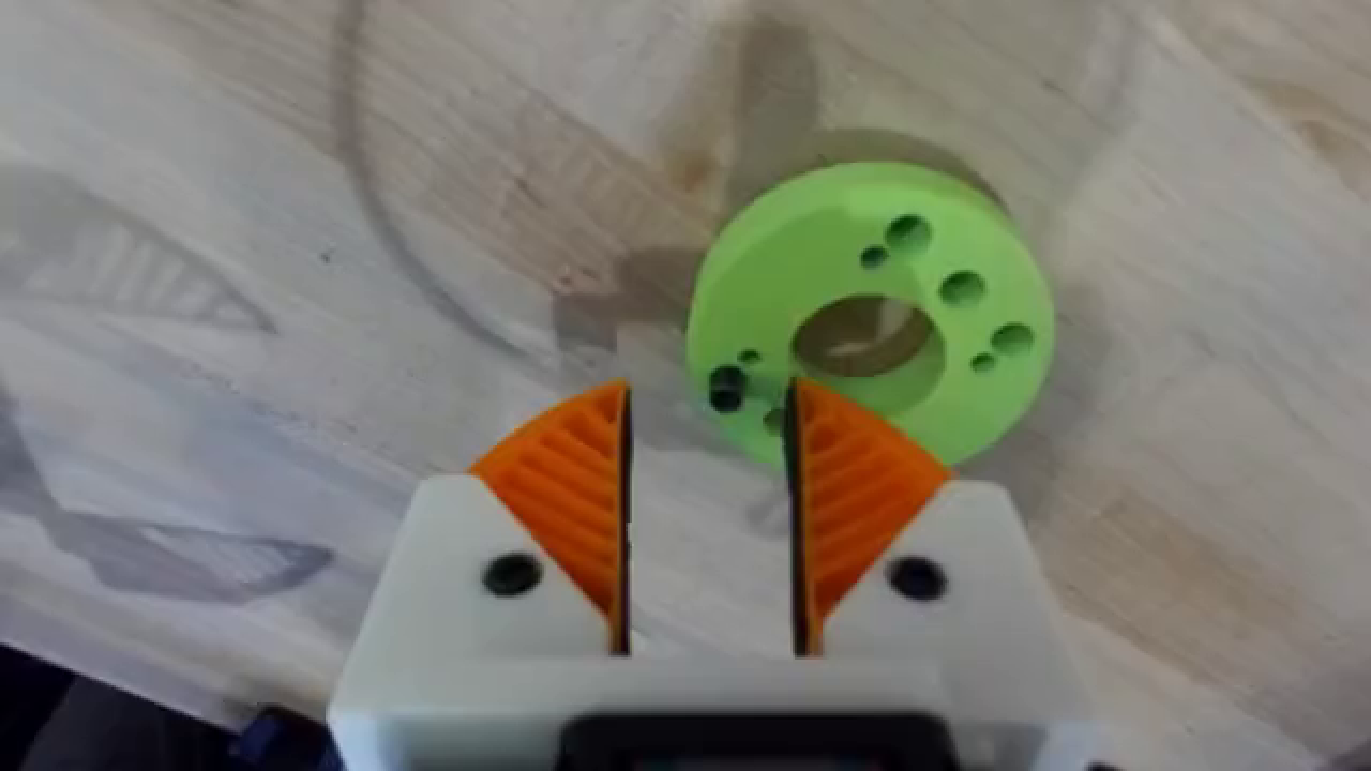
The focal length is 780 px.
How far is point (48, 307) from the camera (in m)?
0.233
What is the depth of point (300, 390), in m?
0.243
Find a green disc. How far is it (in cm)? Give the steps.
Pixel: (868, 228)
Endpoints: (690, 313), (1052, 313)
Size in the image = 1052 - 690 = 362 px
Physical size: about 8.4 cm
Distance from the camera = focal length * physical size / size in the image = 780 * 8.4 / 362 = 18.1 cm
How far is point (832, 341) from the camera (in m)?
0.213
